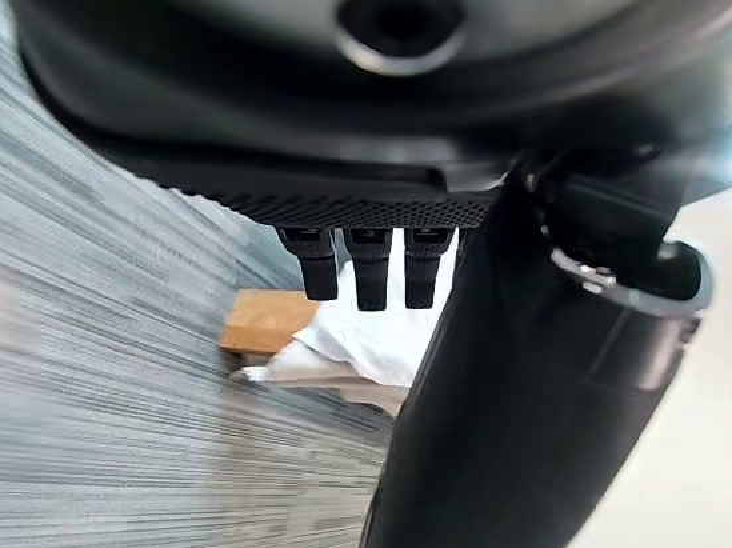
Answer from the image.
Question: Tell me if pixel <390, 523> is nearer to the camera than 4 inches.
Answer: yes

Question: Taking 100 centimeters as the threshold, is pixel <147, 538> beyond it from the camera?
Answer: no

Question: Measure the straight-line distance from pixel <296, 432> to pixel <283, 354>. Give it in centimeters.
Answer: 33.4 centimeters

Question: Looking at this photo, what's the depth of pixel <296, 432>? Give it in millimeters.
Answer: 1005 millimeters

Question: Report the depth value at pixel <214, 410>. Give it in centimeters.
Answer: 81.4 centimeters

